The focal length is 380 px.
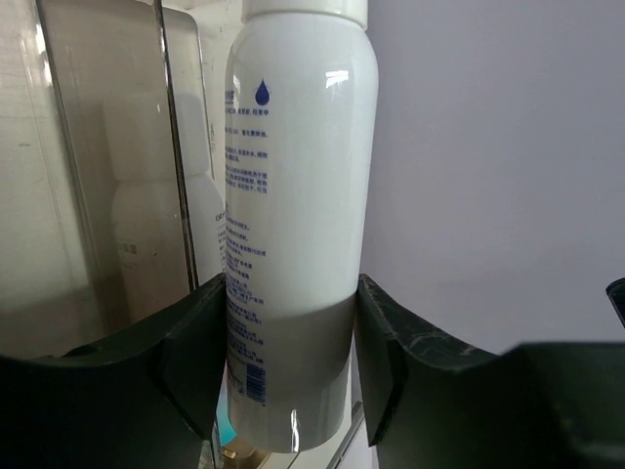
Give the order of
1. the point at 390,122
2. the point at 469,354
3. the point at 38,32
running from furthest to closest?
1. the point at 390,122
2. the point at 38,32
3. the point at 469,354

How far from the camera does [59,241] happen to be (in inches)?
5.77

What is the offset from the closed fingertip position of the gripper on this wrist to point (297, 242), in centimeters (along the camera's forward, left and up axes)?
(-4.5, -0.3, 1.6)

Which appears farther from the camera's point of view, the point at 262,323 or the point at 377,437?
the point at 262,323

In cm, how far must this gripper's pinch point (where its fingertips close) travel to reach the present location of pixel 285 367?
4.1

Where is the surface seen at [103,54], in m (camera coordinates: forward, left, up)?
(0.152, 0.081, 0.074)

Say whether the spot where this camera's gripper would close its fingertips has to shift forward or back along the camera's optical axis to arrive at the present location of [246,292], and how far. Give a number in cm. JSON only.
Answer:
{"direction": "back", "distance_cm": 3.8}

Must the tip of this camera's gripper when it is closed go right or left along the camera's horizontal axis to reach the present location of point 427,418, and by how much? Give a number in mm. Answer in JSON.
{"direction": "right", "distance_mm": 23}

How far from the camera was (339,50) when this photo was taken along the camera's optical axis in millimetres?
93

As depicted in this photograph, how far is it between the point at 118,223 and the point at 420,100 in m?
0.320

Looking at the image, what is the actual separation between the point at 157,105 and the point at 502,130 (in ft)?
1.064

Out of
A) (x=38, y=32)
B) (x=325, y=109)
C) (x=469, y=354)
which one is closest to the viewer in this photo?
(x=469, y=354)

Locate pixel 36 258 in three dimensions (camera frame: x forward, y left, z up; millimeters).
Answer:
(140, 99, -7)

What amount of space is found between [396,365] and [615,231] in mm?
372

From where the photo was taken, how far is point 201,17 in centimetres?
19.5

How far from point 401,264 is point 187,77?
320 mm

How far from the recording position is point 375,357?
89mm

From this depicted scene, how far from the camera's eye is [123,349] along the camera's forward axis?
76 millimetres

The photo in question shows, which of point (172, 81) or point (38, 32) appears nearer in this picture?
point (38, 32)

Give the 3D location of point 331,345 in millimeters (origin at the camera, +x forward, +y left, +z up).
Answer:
(118, -8, -33)

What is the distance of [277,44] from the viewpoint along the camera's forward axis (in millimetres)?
91

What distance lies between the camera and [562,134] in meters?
0.332

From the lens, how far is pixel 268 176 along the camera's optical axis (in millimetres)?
100

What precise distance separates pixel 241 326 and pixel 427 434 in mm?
68

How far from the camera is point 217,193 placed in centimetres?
15.9

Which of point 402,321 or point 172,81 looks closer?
point 402,321
